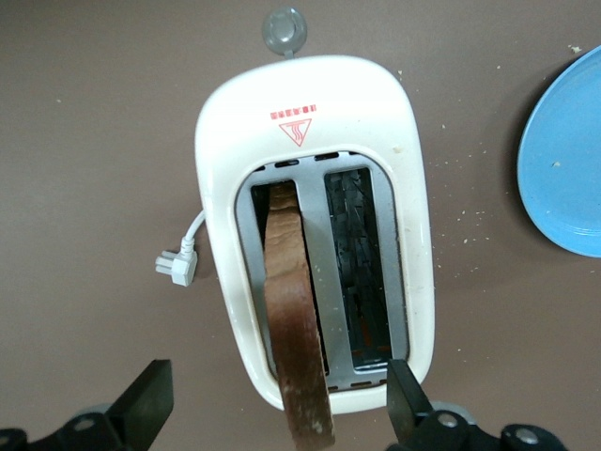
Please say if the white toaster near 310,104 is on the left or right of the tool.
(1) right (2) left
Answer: 1
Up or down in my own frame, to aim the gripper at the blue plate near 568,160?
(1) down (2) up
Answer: 2
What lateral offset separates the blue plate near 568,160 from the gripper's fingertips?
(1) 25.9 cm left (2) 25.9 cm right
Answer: 2
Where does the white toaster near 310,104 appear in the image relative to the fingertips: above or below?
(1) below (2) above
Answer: 2
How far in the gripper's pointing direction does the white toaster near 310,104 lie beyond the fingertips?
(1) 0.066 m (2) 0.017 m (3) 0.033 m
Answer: 3
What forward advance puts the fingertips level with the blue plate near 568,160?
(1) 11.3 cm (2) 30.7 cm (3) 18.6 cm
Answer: 3
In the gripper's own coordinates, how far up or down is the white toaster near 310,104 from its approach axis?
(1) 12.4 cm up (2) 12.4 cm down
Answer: 1
